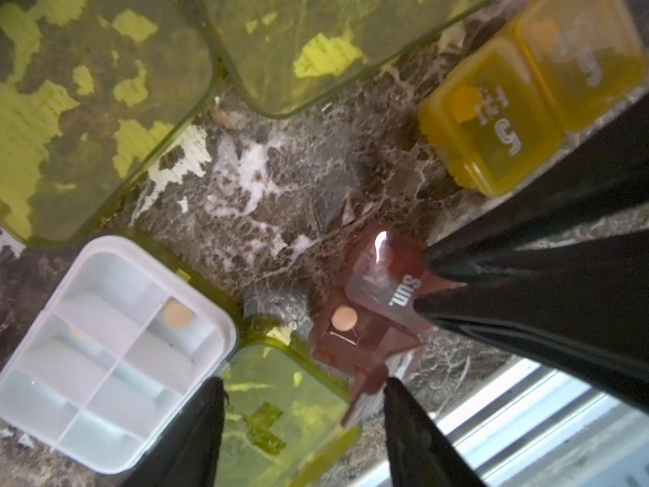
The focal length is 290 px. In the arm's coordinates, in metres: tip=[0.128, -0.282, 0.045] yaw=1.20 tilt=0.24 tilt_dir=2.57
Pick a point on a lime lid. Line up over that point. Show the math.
Lime lid: pixel (284, 422)
Spot straight below the gripper: (299, 326)
Gap right in the image ≈ -0.008 m
Gap up in the image ≈ -0.049 m
Image right, in the arm's axes = (cos(yaw), sin(yaw)) = (cos(1.20), sin(1.20)) = (0.362, 0.932)
Image up, in the arm's axes = (-sin(yaw), cos(yaw)) = (-0.932, 0.362)
Move = gap right · image right + gap up · image up = -0.008 · (0.362, 0.932) + (-0.049) · (-0.932, 0.362) = (0.043, -0.025) m
Goal = tip + move = (0.128, -0.282) + (0.043, -0.025) = (0.171, -0.307) m
Length of the move = √(0.043² + (-0.025)²) = 0.050 m
Lined up before moving (within 0.02 m)? 0.050 ≥ 0.02, so no
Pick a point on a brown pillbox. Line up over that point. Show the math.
Brown pillbox: pixel (346, 329)
Spot straight below the gripper: (299, 326)
Gap right in the image ≈ 0.017 m
Gap up in the image ≈ 0.012 m
Image right, in the arm's axes = (cos(yaw), sin(yaw)) = (cos(1.20), sin(1.20)) = (0.362, 0.932)
Image up, in the arm's axes = (-sin(yaw), cos(yaw)) = (-0.932, 0.362)
Move = gap right · image right + gap up · image up = 0.017 · (0.362, 0.932) + 0.012 · (-0.932, 0.362) = (-0.005, 0.020) m
Goal = tip + move = (0.128, -0.282) + (-0.005, 0.020) = (0.123, -0.262) m
Length of the move = √((-0.005)² + 0.020²) = 0.021 m
Lined up before moving (within 0.02 m)? 0.021 ≥ 0.02, so no
